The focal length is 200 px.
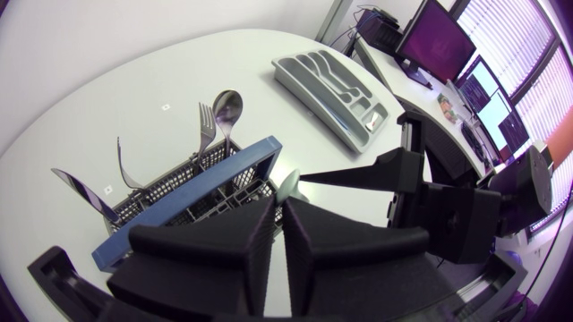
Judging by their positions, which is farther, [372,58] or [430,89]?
[430,89]

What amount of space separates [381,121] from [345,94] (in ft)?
0.580

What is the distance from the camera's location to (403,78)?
102.3 centimetres

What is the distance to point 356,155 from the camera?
1.709 ft

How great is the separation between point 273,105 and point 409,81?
102.5cm

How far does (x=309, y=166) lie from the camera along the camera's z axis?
45.4 centimetres

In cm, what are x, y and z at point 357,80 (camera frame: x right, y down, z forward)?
(28.7, -23.4, 66.5)

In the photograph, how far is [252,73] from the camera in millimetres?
578

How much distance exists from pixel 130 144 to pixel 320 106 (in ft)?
1.519

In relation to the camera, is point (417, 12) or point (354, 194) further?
point (417, 12)

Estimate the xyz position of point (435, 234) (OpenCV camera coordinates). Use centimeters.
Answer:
(10.4, 5.9, 9.4)

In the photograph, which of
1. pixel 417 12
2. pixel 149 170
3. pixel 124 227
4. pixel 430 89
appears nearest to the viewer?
pixel 124 227

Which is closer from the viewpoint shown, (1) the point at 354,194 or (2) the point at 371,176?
(2) the point at 371,176

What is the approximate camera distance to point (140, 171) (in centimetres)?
32.9

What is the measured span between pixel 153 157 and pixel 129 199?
0.569ft

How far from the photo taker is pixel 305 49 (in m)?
0.771

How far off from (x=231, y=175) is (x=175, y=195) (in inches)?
1.88

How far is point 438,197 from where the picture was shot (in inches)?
4.00

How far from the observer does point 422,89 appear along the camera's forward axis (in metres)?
1.063

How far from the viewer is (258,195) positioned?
0.845 feet

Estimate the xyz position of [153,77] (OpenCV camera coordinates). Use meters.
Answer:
(-0.345, -0.190, 0.463)

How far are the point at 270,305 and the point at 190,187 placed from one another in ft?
0.926

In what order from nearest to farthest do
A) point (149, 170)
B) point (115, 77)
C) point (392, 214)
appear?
point (392, 214)
point (149, 170)
point (115, 77)
